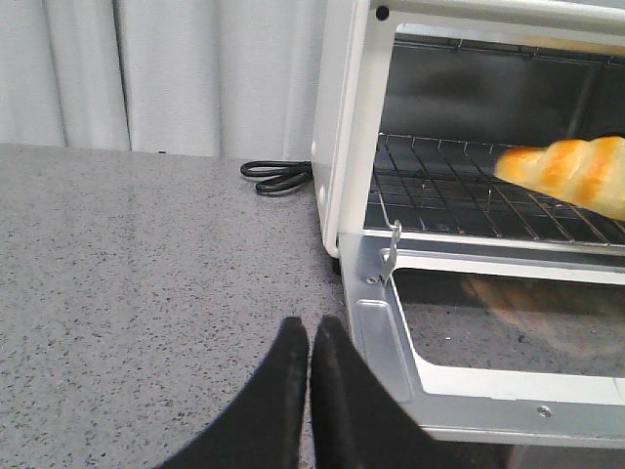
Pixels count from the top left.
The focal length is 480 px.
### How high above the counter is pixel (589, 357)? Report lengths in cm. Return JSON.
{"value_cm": 0.0}

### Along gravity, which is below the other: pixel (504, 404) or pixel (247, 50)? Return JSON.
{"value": "pixel (504, 404)"}

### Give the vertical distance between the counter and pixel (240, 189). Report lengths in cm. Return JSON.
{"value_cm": 0.0}

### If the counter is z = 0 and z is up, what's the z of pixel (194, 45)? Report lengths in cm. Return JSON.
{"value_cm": 12.9}

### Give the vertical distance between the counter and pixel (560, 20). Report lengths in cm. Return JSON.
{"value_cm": 19.2}

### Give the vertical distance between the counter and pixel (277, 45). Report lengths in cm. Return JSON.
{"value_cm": 13.5}

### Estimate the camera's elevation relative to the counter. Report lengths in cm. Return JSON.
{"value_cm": 19.8}

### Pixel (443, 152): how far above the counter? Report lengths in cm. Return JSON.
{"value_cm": 4.6}

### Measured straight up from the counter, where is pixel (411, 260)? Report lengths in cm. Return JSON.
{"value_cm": 3.9}

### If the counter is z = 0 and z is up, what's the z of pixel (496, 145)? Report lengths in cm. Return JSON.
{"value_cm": 5.8}

